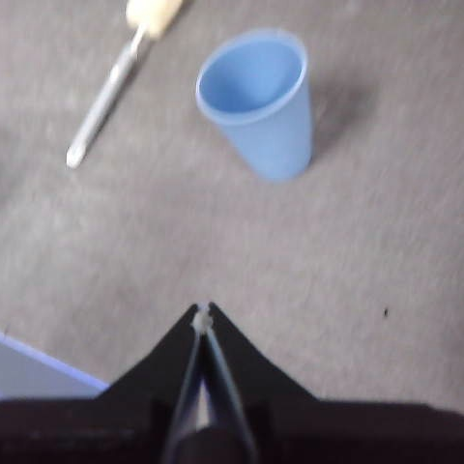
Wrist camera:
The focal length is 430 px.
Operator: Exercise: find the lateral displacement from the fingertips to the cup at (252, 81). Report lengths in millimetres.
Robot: Right 41 millimetres.
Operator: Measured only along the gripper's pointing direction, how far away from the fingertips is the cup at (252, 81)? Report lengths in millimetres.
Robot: 265 millimetres.
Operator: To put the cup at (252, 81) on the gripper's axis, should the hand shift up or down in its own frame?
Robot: Up.
